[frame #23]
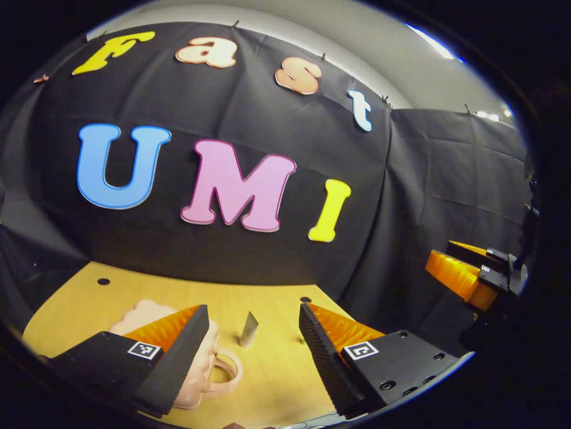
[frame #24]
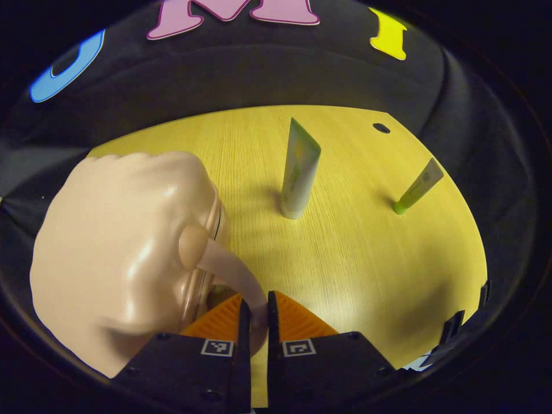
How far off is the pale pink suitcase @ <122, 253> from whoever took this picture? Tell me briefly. Maybe 7 cm.
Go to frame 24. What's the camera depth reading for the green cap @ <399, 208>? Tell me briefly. I'd say 26 cm.
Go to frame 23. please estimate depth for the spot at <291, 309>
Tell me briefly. It's about 67 cm away.
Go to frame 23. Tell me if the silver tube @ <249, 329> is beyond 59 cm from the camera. no
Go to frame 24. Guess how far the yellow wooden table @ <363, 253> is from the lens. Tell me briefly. Its depth is about 23 cm.
